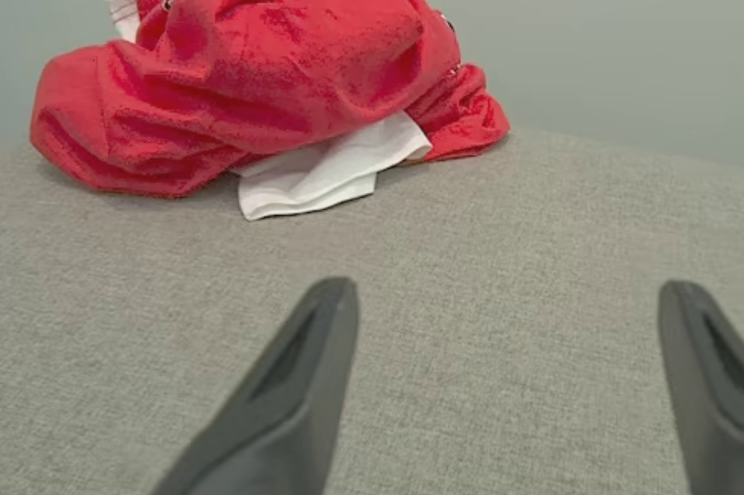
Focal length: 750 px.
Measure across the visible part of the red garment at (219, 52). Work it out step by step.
Physical size ≈ 20.3 cm
Edge pixels: (40, 79), (446, 20)
Size in the image = √((446 − 40)² + (79 − 20)²) = 410 px
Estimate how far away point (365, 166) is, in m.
0.36
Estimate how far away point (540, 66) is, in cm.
74.8
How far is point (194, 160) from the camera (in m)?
0.34
